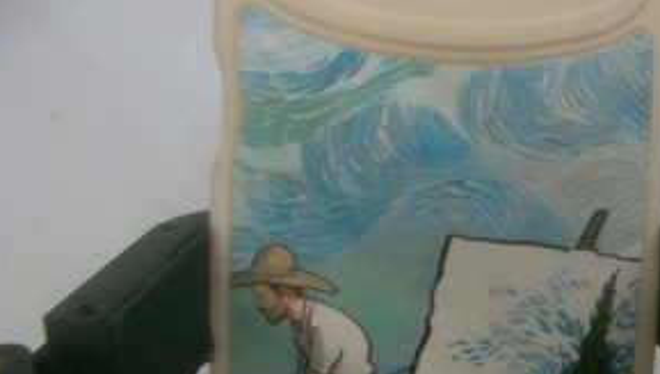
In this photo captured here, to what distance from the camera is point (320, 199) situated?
7.6 cm

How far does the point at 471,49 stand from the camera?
0.239 ft

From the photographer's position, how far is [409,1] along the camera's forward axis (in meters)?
0.07

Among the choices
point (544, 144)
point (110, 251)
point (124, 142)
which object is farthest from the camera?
point (124, 142)

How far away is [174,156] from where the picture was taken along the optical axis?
0.20m

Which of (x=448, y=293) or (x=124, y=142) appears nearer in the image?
(x=448, y=293)

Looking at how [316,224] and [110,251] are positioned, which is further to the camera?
[110,251]

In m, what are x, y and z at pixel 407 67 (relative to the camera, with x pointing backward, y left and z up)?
(-0.074, -0.012, 0.018)

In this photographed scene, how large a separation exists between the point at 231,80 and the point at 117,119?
0.16 meters

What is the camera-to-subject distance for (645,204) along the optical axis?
7.3 cm

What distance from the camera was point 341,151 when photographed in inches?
2.97

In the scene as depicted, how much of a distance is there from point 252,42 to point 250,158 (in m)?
0.02

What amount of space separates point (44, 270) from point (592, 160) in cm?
18.1

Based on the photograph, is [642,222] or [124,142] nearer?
[642,222]

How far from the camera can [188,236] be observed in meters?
0.08

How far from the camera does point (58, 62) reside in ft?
0.77

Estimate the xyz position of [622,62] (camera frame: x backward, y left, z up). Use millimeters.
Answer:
(-73, -45, 19)

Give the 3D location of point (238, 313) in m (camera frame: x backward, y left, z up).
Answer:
(-0.079, 0.014, -0.020)

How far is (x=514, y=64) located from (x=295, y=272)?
0.150ft

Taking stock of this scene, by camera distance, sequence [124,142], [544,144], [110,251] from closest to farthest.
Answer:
[544,144]
[110,251]
[124,142]

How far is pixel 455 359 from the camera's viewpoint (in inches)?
2.93

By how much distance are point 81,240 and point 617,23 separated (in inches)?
7.17
